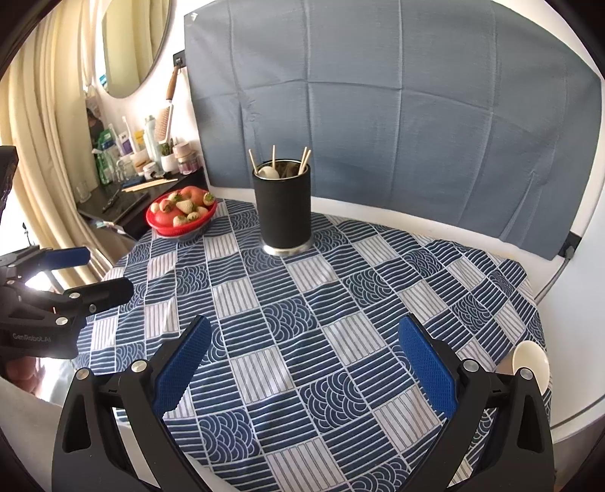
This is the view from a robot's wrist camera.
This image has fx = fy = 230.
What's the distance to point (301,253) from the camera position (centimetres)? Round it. Its depth is about 47 centimetres.
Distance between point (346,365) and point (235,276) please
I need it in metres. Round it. About 0.25 metres, straight-line.
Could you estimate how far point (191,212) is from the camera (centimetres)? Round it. I'd estimate 47 centimetres.
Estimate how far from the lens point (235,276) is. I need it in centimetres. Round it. It's roughly 42 centimetres from the lens.
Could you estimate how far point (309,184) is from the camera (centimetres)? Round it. About 40 centimetres from the camera.
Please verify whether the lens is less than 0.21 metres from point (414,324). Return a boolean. True
